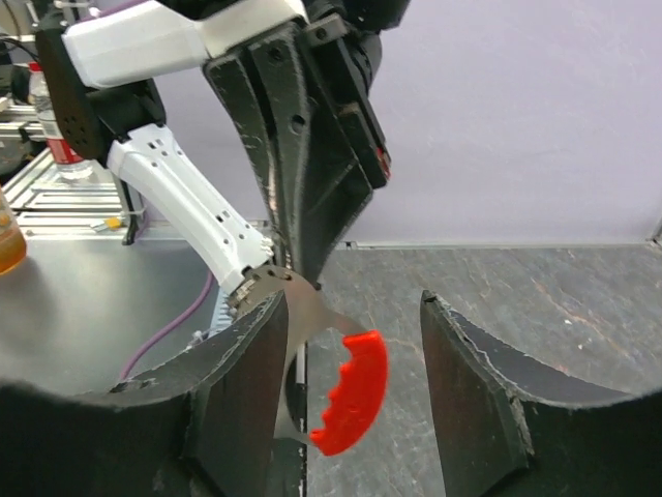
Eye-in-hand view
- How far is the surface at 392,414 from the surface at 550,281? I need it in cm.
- roughly 37.5 cm
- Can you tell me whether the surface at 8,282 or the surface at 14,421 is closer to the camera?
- the surface at 14,421
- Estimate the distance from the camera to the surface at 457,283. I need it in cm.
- roughly 70.1 cm
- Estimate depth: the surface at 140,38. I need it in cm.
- roughly 37.9 cm
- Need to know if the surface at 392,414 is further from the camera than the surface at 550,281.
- nope
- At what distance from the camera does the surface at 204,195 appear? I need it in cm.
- roughly 48.5 cm
